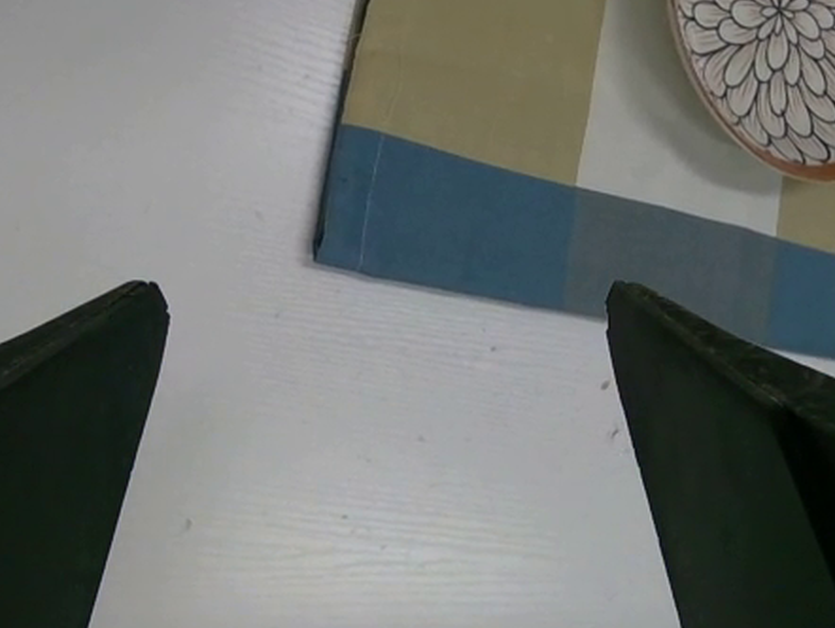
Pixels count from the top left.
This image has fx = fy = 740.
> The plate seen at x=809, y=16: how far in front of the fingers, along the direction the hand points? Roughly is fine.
29 cm
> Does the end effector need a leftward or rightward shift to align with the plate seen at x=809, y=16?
Right
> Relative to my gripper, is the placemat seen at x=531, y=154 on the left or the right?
Right
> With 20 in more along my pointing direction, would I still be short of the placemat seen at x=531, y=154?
Nope
